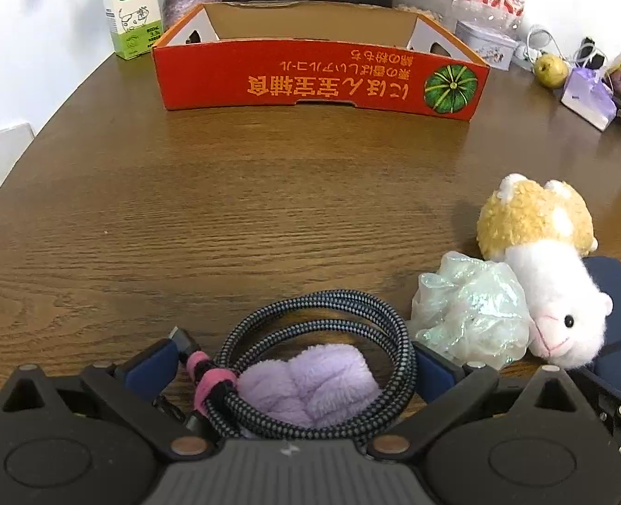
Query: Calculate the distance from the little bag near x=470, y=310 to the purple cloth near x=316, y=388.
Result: ~2.8 inches
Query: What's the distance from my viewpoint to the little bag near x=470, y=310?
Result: ~5.2 inches
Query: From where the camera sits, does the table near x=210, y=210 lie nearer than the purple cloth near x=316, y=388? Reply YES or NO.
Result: NO
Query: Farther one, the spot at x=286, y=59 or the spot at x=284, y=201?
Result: The spot at x=286, y=59
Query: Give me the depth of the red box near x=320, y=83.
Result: ~11.7 inches
